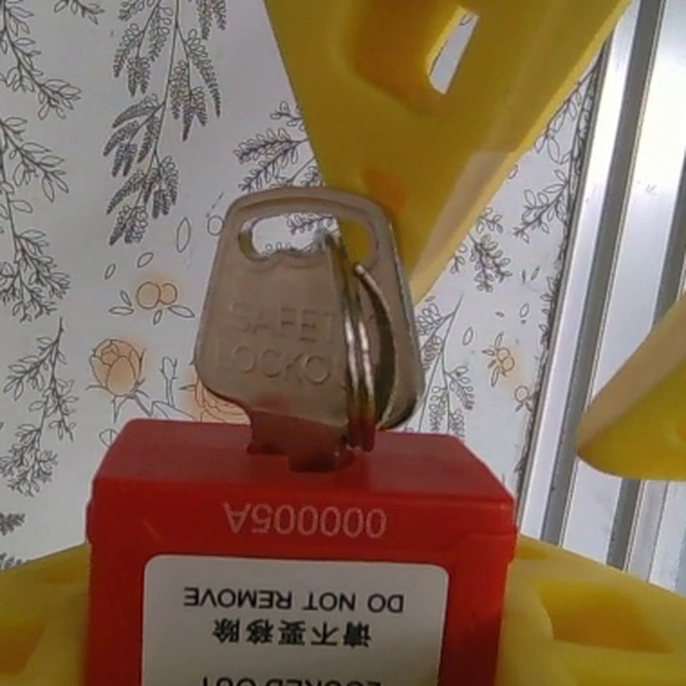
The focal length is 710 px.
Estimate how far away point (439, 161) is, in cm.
6.1
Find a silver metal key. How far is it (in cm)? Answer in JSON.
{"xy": [293, 325], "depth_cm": 6.7}
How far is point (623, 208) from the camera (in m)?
0.258
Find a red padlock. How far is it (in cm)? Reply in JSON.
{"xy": [296, 578], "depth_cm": 6.1}
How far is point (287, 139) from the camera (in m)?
0.238
